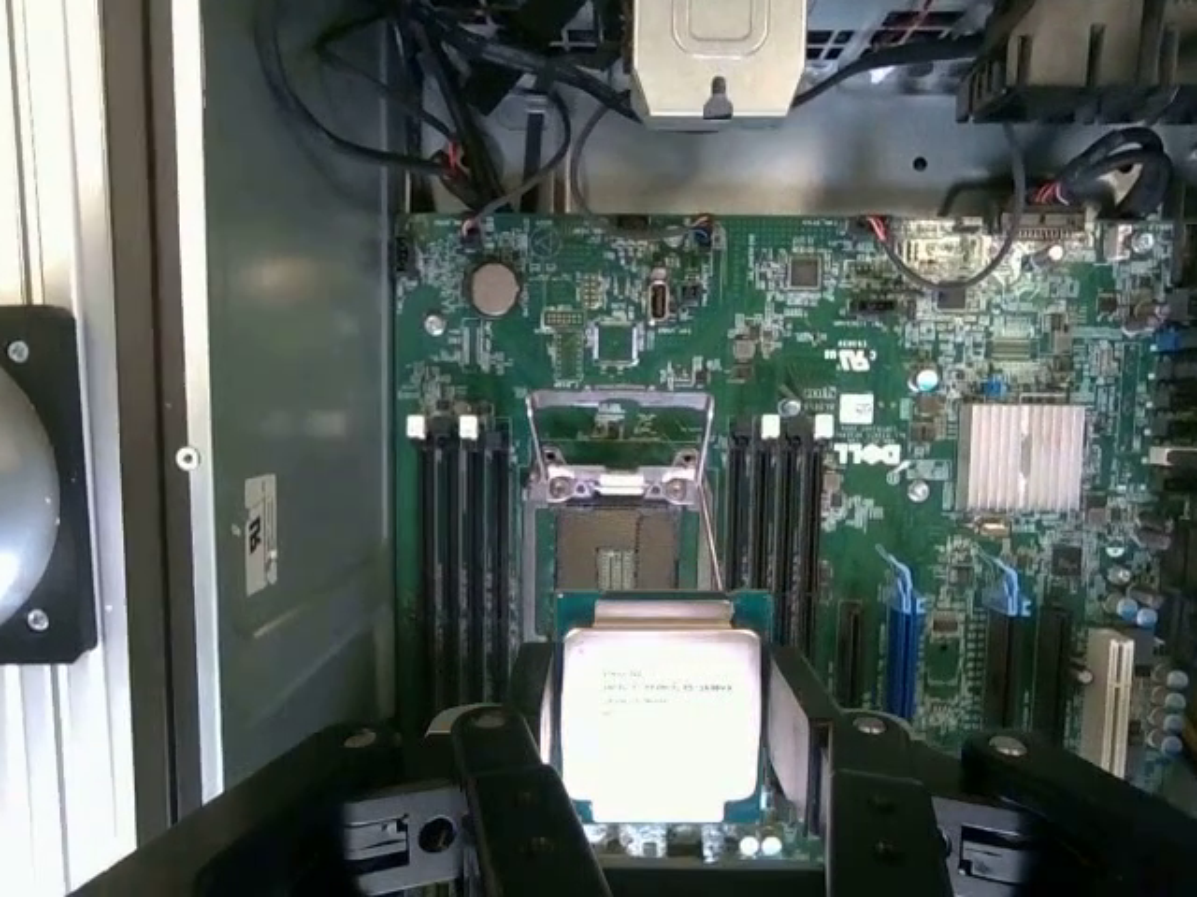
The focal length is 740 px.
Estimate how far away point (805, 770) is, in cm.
11.3
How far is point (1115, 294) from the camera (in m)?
0.283
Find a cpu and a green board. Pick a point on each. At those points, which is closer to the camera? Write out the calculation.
Cpu: pixel (657, 718), depth ≈ 14.2 cm
Green board: pixel (975, 299), depth ≈ 28.6 cm
Depths: 14.2 < 28.6
Closer to the camera: cpu
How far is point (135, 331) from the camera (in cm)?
14.4
